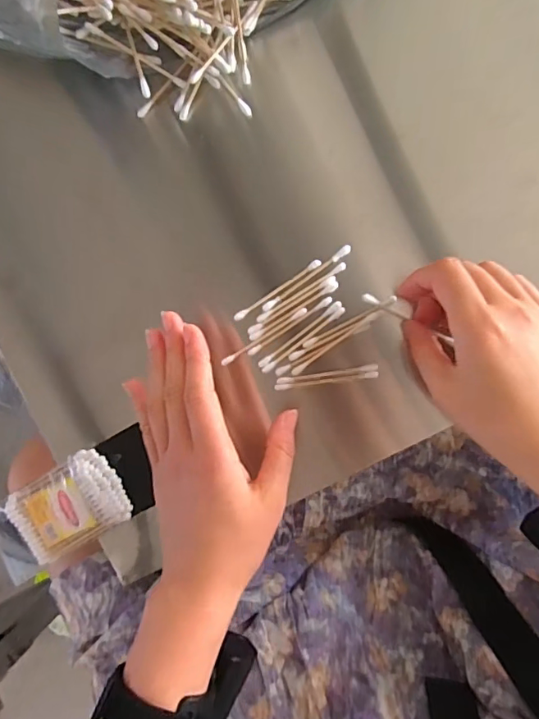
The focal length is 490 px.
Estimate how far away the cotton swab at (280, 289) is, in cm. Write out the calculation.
Edges: (235, 321), (321, 262)
Physical span ≈ 7.3 cm
Apparent span = √((321 - 235)² + (321 - 262)²) = 104 px
Distance from the camera = focal length × physical span / apparent span = 490 × 7.3 / 104 = 34.4 cm
